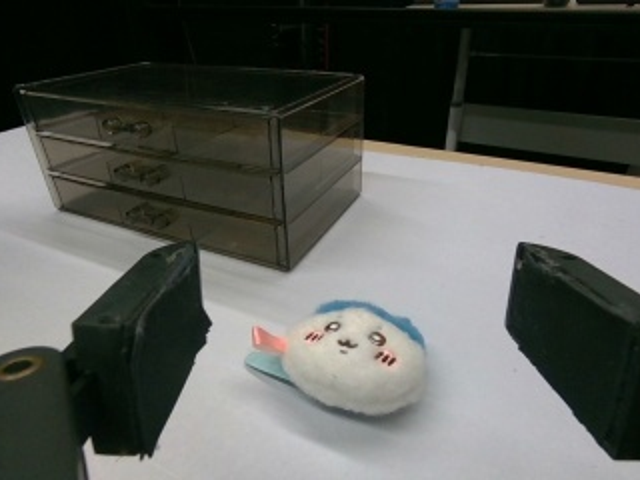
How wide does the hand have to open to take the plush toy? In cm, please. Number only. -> 4.8
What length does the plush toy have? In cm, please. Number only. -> 7.7
